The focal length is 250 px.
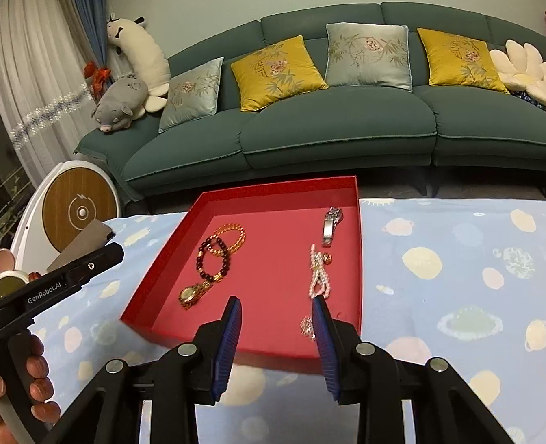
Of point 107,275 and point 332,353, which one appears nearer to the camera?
point 332,353

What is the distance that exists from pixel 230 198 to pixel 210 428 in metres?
0.313

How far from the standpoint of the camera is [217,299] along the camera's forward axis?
0.904 feet

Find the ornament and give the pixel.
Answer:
[307, 325]

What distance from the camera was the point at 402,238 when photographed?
10.68 inches

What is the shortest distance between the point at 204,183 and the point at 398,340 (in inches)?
40.05

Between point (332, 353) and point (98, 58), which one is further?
point (98, 58)

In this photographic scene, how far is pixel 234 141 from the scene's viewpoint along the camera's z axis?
905mm

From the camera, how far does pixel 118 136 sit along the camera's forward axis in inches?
44.19

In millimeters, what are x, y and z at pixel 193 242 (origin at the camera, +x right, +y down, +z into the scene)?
(-118, 30, 358)

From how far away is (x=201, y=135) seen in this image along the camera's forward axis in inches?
38.79

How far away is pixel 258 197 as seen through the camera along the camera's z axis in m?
0.372

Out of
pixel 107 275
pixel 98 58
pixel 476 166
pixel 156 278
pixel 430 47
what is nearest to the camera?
pixel 156 278

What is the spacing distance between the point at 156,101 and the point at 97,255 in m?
1.496

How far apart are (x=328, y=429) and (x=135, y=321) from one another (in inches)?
8.95

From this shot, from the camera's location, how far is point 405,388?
59 millimetres

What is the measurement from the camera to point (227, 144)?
2.995 ft

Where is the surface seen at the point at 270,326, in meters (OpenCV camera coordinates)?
(-0.003, 0.103, 0.231)
